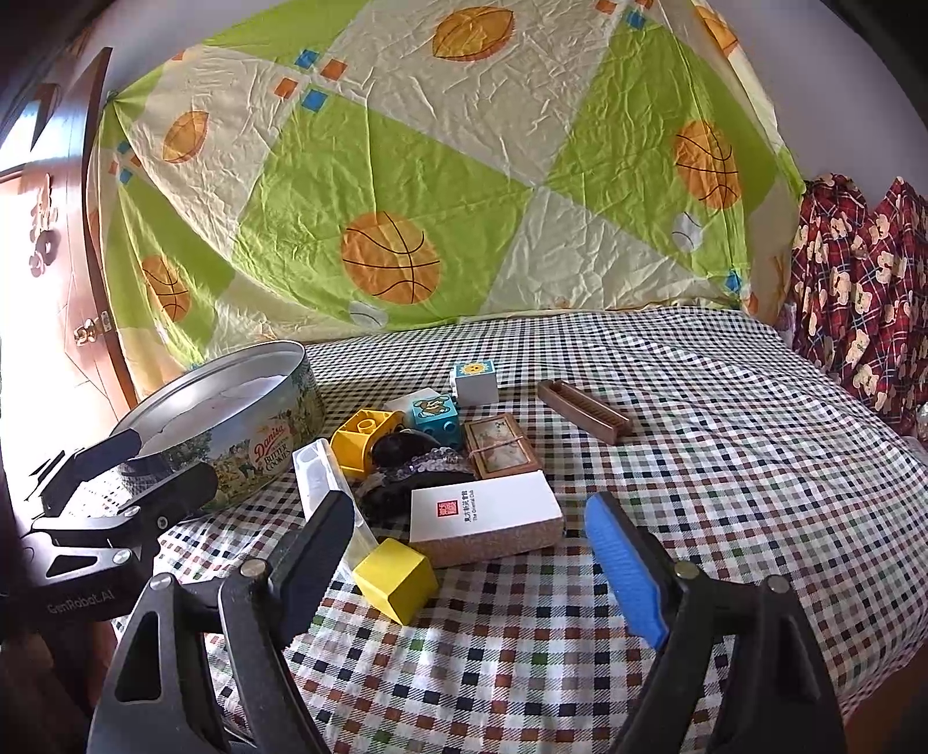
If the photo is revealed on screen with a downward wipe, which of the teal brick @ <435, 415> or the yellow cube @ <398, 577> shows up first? The teal brick.
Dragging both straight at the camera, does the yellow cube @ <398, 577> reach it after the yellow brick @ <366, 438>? No.
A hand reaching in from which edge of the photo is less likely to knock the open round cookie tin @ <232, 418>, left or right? Right.
